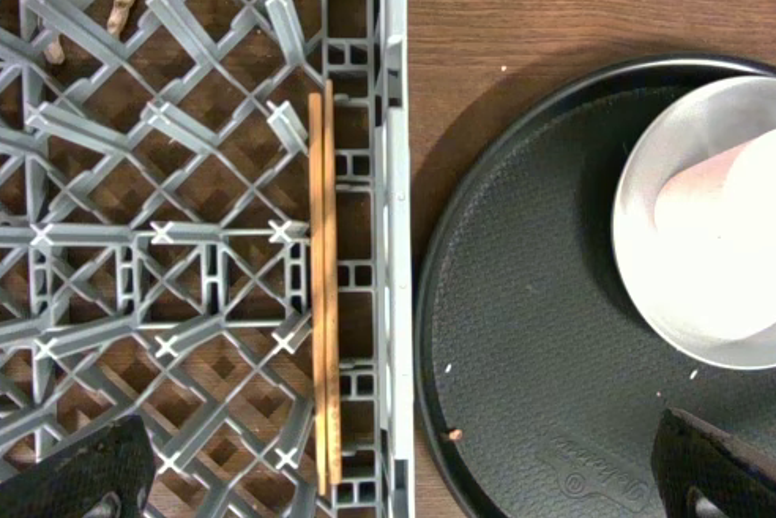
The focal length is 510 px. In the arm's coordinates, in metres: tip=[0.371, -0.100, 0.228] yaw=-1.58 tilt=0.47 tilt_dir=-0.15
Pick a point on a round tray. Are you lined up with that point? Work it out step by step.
Round tray: pixel (551, 375)
Where the gripper would land: (379, 327)
Gap right in the picture ≈ 0.115 m
Gap up in the picture ≈ -0.040 m
Picture right, in the arm's axes = (cos(yaw), sin(yaw)) = (cos(-1.58), sin(-1.58)) = (-0.009, -1.000)
Picture up, in the arm's axes = (-sin(yaw), cos(yaw)) = (1.000, -0.009)
Move = gap right * picture right + gap up * picture up = 0.115 * (-0.009, -1.000) + (-0.040) * (1.000, -0.009) = (-0.041, -0.115) m
New position = tip + move = (0.371, -0.100) + (-0.041, -0.115) = (0.330, -0.215) m
Length of the move = sqrt((-0.041)^2 + (-0.115)^2) = 0.122 m
Lined up (within 0.02 m)? 0.122 >= 0.02, so no
